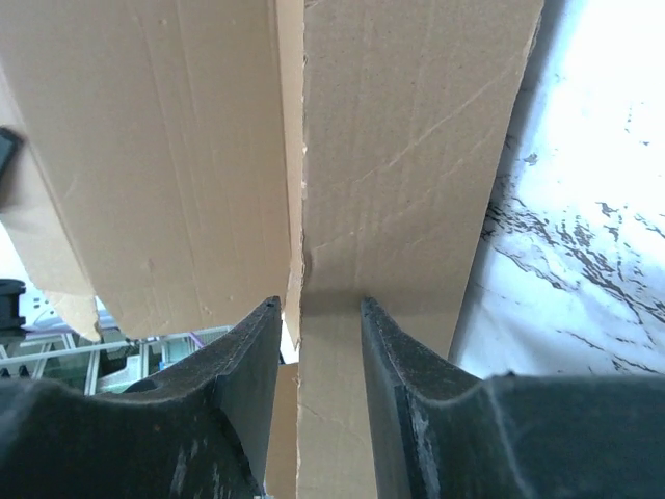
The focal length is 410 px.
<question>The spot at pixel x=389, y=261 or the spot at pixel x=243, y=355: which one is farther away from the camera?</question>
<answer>spot at pixel x=389, y=261</answer>
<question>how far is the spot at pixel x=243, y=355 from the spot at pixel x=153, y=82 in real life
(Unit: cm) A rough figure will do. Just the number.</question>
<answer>26</answer>
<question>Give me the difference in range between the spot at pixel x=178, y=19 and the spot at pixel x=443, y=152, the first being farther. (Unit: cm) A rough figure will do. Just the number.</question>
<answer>14</answer>
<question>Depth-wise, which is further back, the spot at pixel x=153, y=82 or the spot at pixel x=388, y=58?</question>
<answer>spot at pixel x=153, y=82</answer>
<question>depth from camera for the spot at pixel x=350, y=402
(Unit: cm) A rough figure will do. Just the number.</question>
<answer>17</answer>
